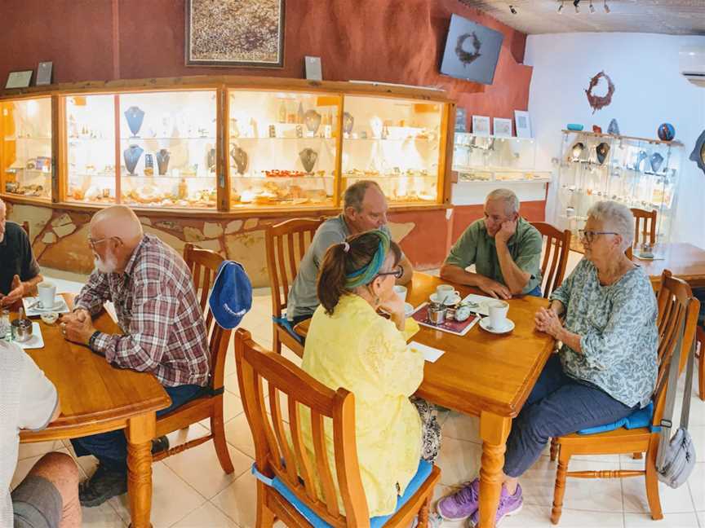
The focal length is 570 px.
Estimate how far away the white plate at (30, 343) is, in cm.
193.5
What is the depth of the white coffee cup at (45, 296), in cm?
220.3
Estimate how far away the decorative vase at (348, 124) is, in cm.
511.7
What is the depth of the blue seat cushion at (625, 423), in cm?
212.1
